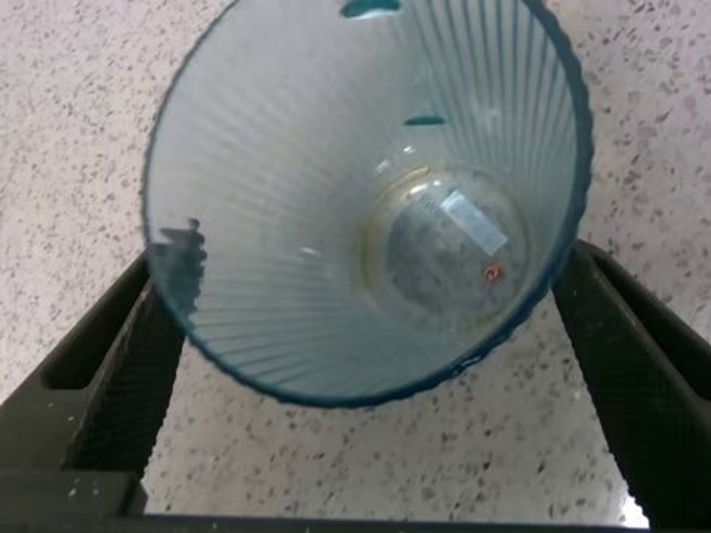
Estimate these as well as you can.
Input: Who's farther from the camera here, pixel x=67, y=76 or pixel x=473, y=412?
Output: pixel x=67, y=76
Input: Can you tell me which is farther away, pixel x=162, y=43 or pixel x=710, y=166?
Output: pixel x=162, y=43
Input: Length of the straight line joining pixel x=49, y=276 and pixel x=225, y=304 in inches? No need to be exact. Digits only.
Output: 8
Input: Where along the depth axis is pixel x=225, y=304, counting from the camera in inches? No need to be exact. Digits only.
Output: 4
Input: What depth does the camera see pixel x=49, y=276 at in inches? No need to be exact. Digits only.
Output: 10
